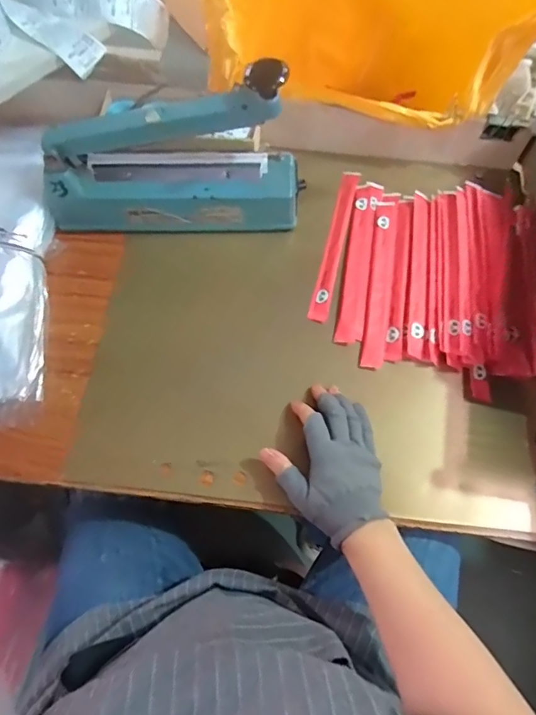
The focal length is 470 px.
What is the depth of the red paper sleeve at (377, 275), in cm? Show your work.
Edge pixels: (390, 200), (370, 369)
Real size ≈ 21.3 cm
Size in the image = √((390 - 370)² + (369 - 200)²) = 170 px
Depth = focal length · real size / size in the image = 470 · 21.3 / 170 = 58.9 cm
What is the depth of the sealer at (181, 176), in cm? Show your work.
Edge pixels: (43, 154), (293, 156)
Real size ≈ 29.2 cm
Size in the image = √((293 - 43)² + (156 - 154)²) = 250 px
Depth = focal length · real size / size in the image = 470 · 29.2 / 250 = 54.9 cm
